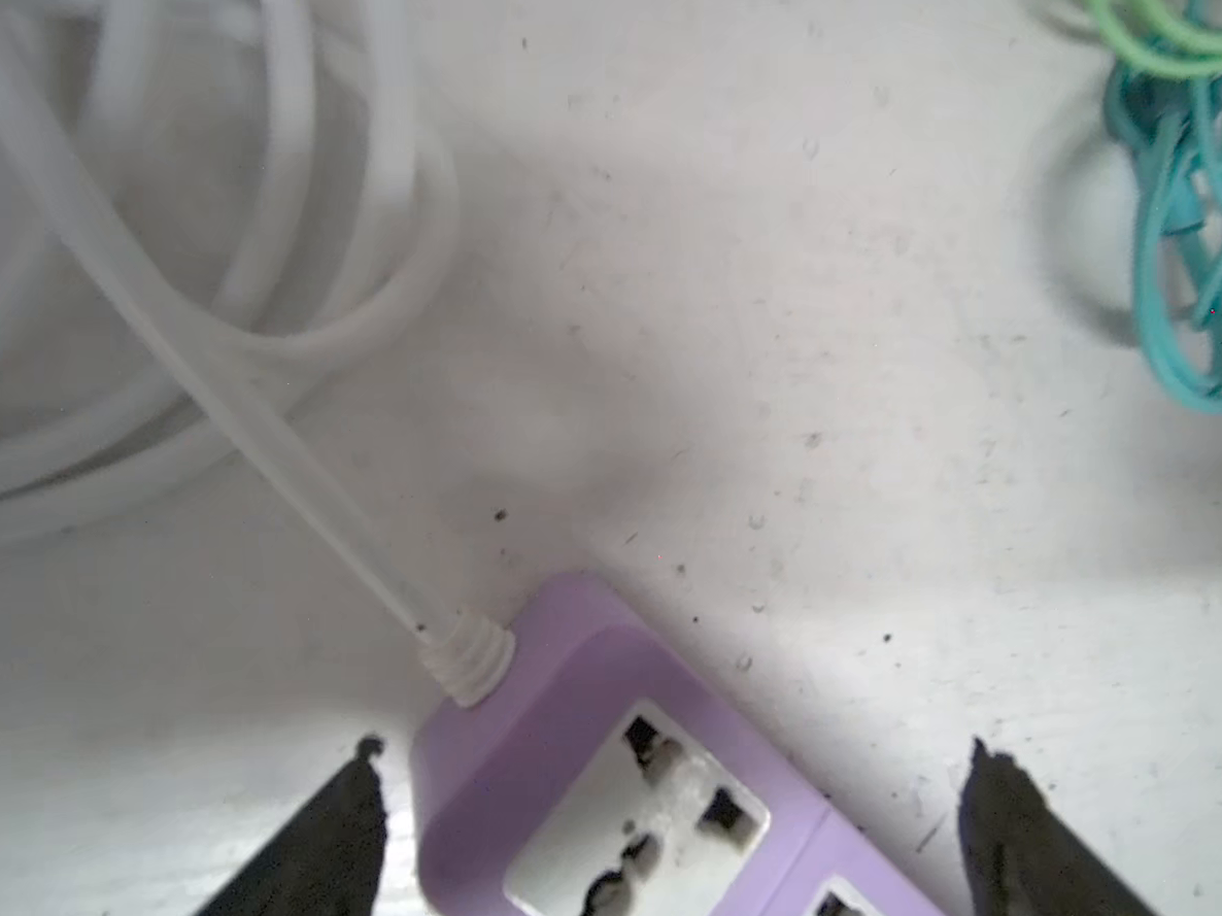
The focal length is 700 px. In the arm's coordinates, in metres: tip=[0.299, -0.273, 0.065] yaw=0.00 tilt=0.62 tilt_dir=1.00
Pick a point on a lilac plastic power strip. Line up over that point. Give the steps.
Lilac plastic power strip: pixel (502, 753)
Going straight down, the gripper lands at: (616, 734)
Offset right in the image ≈ -0.018 m
Offset up in the image ≈ -0.001 m
Image right, in the arm's axes = (cos(yaw), sin(yaw)) = (cos(0.00), sin(0.00)) = (1.000, 0.000)
Image up, in the arm's axes = (-sin(yaw), cos(yaw)) = (0.000, 1.000)
Move = offset right * image right + offset up * image up = -0.018 * (1.000, 0.000) + (-0.001) * (0.000, 1.000) = (-0.018, -0.001) m
Goal = tip + move = (0.299, -0.273) + (-0.018, -0.001) = (0.281, -0.274) m
Distance to move = sqrt((-0.018)^2 + (-0.001)^2) = 0.018 m
Already lined up (within 0.02 m)? 0.018 < 0.02, so yes
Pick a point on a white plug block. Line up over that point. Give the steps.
White plug block: pixel (646, 839)
Going straight down, the gripper lands at: (616, 734)
Offset right in the image ≈ 0.005 m
Offset up in the image ≈ -0.017 m
Image right, in the arm's axes = (cos(yaw), sin(yaw)) = (cos(0.00), sin(0.00)) = (1.000, 0.000)
Image up, in the arm's axes = (-sin(yaw), cos(yaw)) = (0.000, 1.000)
Move = offset right * image right + offset up * image up = 0.005 * (1.000, 0.000) + (-0.017) * (0.000, 1.000) = (0.005, -0.017) m
Goal = tip + move = (0.299, -0.273) + (0.005, -0.017) = (0.304, -0.290) m
Distance to move = sqrt(0.005^2 + (-0.017)^2) = 0.018 m
Already lined up (within 0.02 m)? 0.018 < 0.02, so yes
